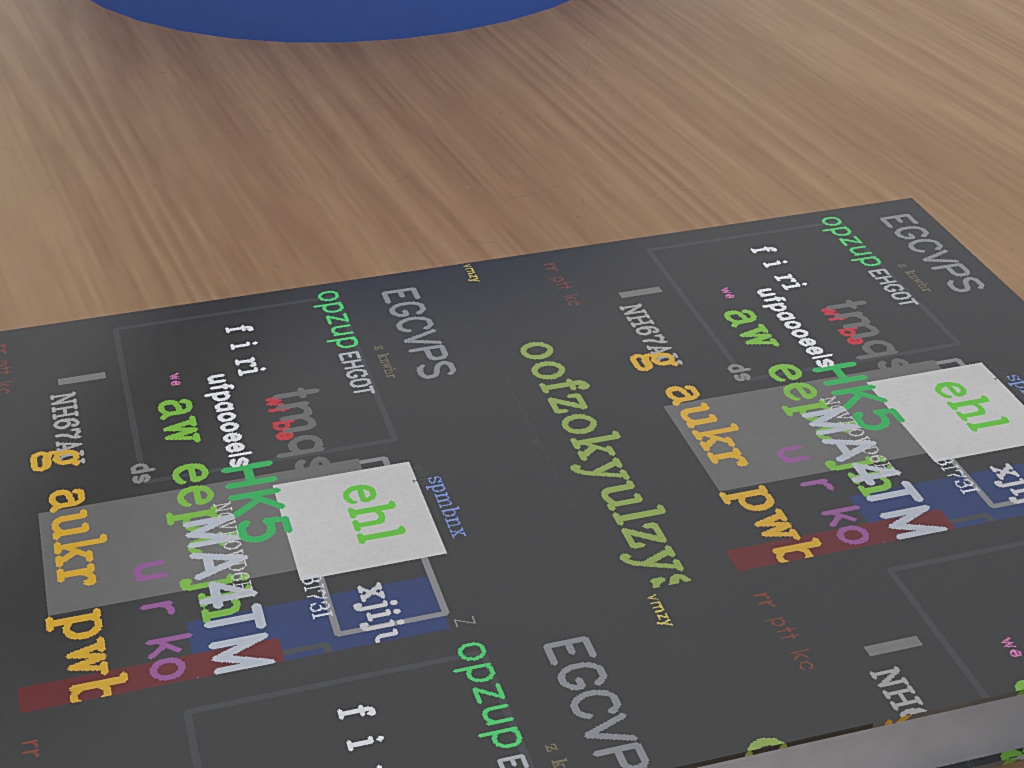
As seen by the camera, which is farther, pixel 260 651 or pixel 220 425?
pixel 220 425

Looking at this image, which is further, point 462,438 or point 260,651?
point 462,438

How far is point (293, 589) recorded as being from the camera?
265 mm

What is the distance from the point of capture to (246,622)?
0.849 ft

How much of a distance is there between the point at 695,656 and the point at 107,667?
8.7cm

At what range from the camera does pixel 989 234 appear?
394mm

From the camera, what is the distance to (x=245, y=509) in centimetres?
28.3

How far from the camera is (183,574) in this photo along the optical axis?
0.881ft

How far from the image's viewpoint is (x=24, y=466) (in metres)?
0.29

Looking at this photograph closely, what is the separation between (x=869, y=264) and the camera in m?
0.35

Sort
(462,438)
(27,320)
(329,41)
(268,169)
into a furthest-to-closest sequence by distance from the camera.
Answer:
(329,41)
(268,169)
(27,320)
(462,438)

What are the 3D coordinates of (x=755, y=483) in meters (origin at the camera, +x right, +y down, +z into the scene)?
(0.041, 0.017, 0.288)

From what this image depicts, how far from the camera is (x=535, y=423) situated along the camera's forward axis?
303mm

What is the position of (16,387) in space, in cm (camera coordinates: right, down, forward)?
(-9.1, 0.1, 31.4)

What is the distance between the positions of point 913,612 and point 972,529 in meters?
0.03

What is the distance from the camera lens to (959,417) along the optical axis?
0.997 ft

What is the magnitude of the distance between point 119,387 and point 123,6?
0.767ft

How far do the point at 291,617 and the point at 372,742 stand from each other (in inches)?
1.18

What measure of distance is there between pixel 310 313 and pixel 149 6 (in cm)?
20.7

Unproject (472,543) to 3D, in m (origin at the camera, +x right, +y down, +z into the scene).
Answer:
(-0.006, 0.026, 0.275)

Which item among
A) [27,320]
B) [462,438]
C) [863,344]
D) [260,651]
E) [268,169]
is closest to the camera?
[260,651]

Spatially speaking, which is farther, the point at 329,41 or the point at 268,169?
the point at 329,41
